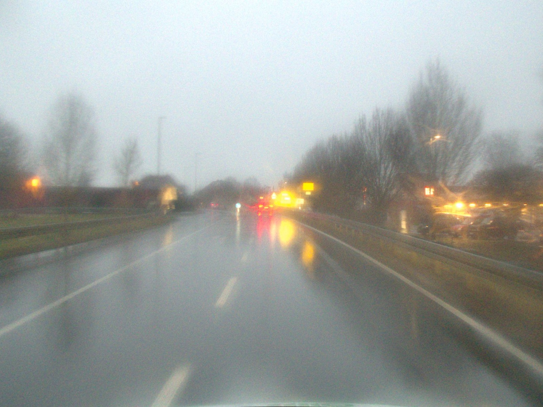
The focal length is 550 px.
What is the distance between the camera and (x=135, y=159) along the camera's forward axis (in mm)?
46122

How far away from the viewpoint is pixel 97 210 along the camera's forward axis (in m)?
56.9

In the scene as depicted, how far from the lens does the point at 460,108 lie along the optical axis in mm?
21711

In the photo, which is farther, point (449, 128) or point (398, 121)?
point (398, 121)

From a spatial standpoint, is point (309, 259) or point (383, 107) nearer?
point (383, 107)

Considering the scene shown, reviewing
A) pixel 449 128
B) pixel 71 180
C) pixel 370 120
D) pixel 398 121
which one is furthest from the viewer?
pixel 370 120

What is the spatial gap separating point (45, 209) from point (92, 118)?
95.6 feet

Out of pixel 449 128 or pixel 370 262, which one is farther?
pixel 449 128

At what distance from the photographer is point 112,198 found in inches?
2647

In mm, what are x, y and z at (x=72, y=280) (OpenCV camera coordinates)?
(-11222, 4119, 31120)

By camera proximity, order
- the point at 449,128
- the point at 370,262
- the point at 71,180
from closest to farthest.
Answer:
1. the point at 370,262
2. the point at 449,128
3. the point at 71,180

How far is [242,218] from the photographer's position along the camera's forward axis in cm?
6965

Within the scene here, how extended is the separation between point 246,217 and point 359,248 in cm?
5246

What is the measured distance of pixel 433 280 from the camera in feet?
34.9

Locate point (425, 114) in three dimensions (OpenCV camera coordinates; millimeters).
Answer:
(6012, -3304, 21311)

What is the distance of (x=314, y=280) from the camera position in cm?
4820

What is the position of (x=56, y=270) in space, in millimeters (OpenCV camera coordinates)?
(-11824, 3514, 30424)

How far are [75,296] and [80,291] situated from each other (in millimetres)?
384

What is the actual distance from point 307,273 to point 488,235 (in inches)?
610

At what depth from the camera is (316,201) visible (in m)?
48.4

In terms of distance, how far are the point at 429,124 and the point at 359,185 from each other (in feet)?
39.4

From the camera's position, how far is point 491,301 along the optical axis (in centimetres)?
858

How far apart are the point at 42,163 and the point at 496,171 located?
2690 cm
